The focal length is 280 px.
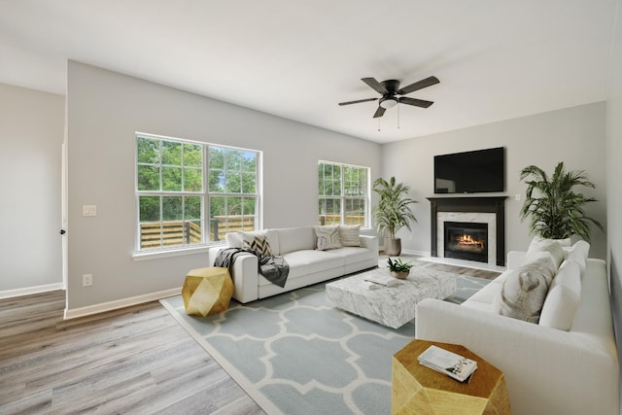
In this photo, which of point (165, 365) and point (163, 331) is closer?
point (165, 365)

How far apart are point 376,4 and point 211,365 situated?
121 inches

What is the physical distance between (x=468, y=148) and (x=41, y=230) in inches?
289

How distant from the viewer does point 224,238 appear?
4340mm

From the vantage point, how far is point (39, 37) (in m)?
2.62

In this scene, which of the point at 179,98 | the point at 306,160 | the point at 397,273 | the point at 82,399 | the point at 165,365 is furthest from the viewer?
the point at 306,160

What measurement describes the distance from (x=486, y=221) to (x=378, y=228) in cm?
220

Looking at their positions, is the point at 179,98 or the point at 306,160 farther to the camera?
the point at 306,160

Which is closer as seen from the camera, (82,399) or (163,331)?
(82,399)

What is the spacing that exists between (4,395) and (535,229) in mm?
6350

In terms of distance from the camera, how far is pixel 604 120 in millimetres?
4207

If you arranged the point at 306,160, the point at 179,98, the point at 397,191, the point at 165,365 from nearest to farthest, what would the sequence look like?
the point at 165,365 → the point at 179,98 → the point at 306,160 → the point at 397,191

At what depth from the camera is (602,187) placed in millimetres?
4281

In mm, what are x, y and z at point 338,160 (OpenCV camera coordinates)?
(610, -1028, 6129)

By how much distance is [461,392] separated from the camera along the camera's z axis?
107 centimetres

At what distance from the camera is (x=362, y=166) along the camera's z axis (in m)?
6.75

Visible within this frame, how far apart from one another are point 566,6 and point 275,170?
391 cm

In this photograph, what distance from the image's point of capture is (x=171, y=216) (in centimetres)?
382

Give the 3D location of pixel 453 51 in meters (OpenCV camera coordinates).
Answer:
(1.46, -1.59, 2.85)

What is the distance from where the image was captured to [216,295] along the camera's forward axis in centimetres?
298

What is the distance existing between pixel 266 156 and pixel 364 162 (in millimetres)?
2877

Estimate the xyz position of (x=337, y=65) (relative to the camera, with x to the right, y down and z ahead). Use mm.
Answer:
(301, -1600, 3137)

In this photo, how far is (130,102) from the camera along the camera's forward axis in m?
3.41
